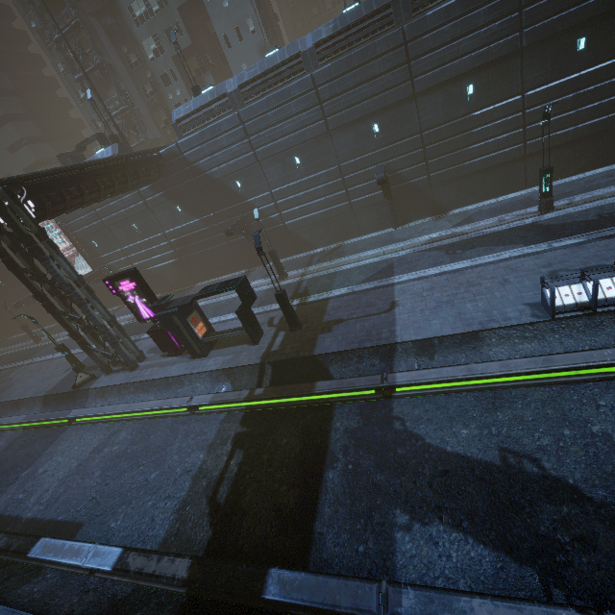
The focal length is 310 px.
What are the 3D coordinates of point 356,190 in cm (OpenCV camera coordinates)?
(380, -914, 2406)

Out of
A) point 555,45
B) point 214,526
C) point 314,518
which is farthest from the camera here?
point 555,45

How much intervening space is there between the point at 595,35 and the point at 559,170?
7.04 metres

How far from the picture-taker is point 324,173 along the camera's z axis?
23859mm

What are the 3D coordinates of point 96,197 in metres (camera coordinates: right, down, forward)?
(-14.10, -7.36, 20.56)

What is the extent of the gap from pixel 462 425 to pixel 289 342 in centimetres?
886

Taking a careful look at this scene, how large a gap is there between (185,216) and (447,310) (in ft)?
80.8

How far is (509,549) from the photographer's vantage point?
7.30 metres

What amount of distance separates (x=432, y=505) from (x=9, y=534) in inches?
657

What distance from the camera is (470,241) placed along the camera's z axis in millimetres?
18328

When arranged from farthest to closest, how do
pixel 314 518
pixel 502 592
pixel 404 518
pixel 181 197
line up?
pixel 181 197 > pixel 314 518 > pixel 404 518 > pixel 502 592

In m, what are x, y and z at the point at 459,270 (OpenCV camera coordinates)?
(7.99, -1.94, 16.12)

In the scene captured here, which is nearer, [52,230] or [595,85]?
[595,85]

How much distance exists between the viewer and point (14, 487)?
16.4 meters

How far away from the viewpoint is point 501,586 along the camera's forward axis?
685cm

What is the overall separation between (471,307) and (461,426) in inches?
211

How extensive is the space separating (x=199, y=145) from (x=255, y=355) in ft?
61.4

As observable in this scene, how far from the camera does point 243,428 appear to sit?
13.9 metres

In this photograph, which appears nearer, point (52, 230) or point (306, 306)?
point (306, 306)

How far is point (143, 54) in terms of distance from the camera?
34438 mm

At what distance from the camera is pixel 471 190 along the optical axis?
74.1 feet

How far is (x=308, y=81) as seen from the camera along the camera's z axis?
68.4 ft
